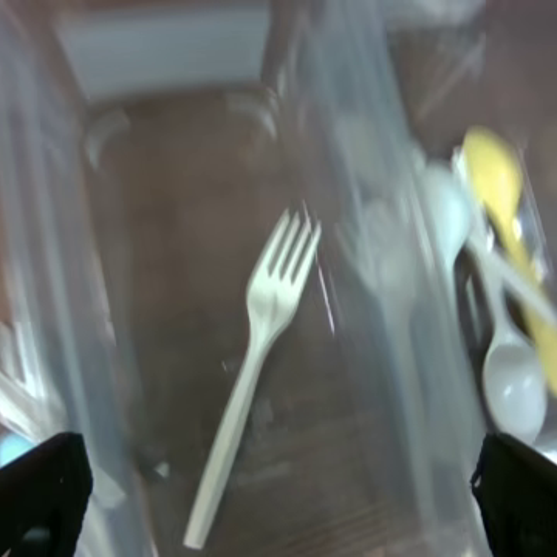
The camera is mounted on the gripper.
Along the gripper's pointing direction, how far is the fingertip plane from the white plastic fork at (279, 279)? No need to be exact.
=> Around 17 cm.
